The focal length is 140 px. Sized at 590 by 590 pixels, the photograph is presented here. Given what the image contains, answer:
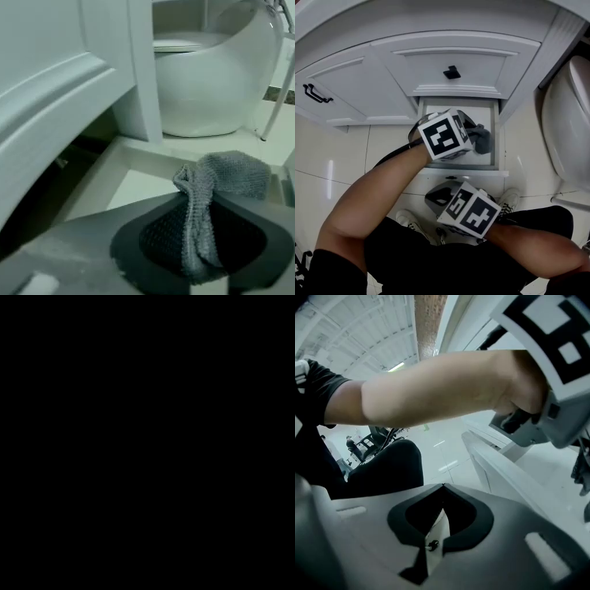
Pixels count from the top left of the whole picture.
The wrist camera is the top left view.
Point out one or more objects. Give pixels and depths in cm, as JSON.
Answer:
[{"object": "toilet", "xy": [202, 81], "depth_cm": 42.5}, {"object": "cloth", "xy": [213, 179], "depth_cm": 10.7}]

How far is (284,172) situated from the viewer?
0.412 feet

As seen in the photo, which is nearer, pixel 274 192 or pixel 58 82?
pixel 58 82

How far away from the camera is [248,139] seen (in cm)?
61.1

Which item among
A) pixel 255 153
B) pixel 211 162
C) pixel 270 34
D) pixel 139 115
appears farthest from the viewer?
pixel 255 153

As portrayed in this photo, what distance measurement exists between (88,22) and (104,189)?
0.599ft

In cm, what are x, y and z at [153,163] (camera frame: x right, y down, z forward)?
(0.8, 2.2, 20.9)

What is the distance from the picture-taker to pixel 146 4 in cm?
11.2

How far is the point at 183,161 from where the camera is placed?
18.0 centimetres

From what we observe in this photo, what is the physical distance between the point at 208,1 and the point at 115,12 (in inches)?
38.28

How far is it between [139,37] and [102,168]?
160 millimetres

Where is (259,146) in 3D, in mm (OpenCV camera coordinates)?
(534, 15, 572)

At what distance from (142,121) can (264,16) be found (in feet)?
1.771

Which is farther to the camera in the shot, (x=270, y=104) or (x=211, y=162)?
(x=270, y=104)

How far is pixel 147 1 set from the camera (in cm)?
11.2

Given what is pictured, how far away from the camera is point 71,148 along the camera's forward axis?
363mm

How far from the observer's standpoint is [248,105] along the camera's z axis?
1.603ft

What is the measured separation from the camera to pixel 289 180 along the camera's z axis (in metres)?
0.111
